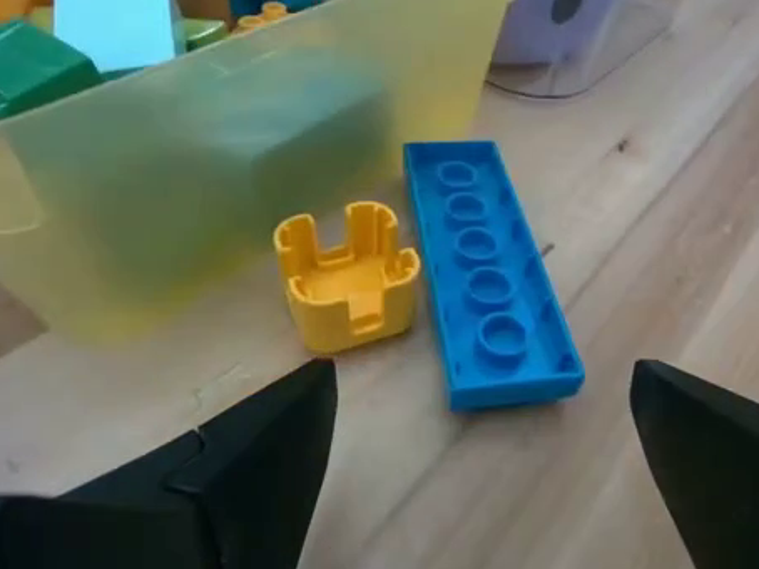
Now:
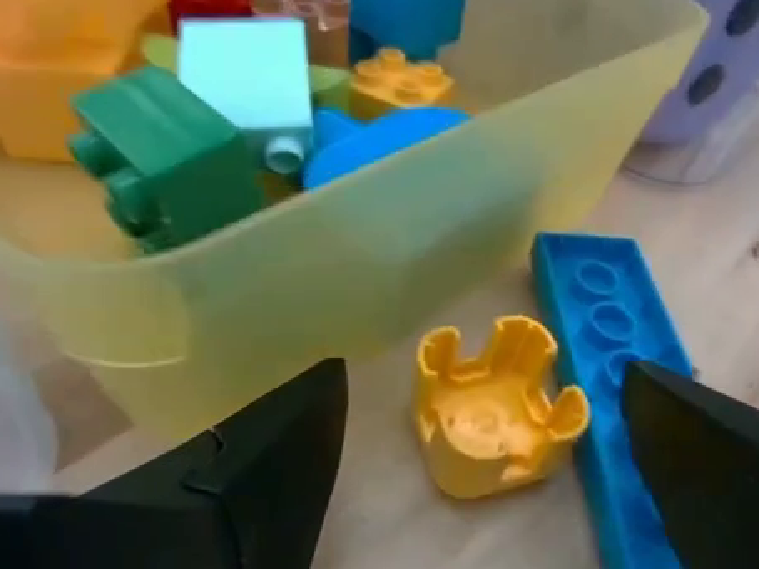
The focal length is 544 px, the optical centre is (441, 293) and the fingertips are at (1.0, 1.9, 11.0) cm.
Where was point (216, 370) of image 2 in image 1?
[80, 245]
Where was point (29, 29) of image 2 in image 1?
out of view
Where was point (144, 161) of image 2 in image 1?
[6, 88]
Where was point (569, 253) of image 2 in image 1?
[433, 158]
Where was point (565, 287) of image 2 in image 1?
[427, 184]
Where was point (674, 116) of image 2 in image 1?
[540, 35]
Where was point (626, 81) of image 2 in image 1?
out of view
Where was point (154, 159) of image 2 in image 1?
[15, 86]
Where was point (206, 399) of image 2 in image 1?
[86, 282]
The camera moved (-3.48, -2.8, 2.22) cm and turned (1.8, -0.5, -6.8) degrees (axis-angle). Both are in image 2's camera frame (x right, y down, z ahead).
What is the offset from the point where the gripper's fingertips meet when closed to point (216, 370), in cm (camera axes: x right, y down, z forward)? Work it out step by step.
In image 1: (80, 245)
Lens distortion: small
With the camera's turn undone = (80, 245) rotated by (-1.8, 0.5, 6.8) degrees = (95, 221)
Parallax in y = 221 - 370 = -149 px
Pixels from centre = 221 - 293 = -72 px
Depth = (focal length × move down - pixels from centre × move ahead) / parallax = (544 × (-2.8) - (-72) × 2.22) / (-149) = (-1523.2 - (-159.84)) / (-149) = -1363.36 / (-149) = 9.2 cm
Right of the camera = (x - centre x) × depth / focal length = (216 - 441) × 9.2 / 544 = -3.8 cm
Down from the camera = (y - centre y) × depth / focal length = (370 - 293) × 9.2 / 544 = 1.3 cm
From the fingertips = (right, down, depth) - fingertips = (-3.8, 1.3, 9.2) - (1.0, 1.9, 11.0) = (-4.8, -0.6, -1.8) cm
Between the fingers? maybe
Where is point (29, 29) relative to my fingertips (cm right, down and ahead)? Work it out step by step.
In image 1: out of view, so can't triangulate
Estimated depth ≈ 14.2 cm
Right of the camera ≈ -10.9 cm
Down from the camera ≈ -7.0 cm
From the fingertips = (right, down, depth) - fingertips = (-10.9, -7.0, 14.2) - (1.0, 1.9, 11.0) = (-11.9, -8.9, 3.2) cm
Between the fingers? no
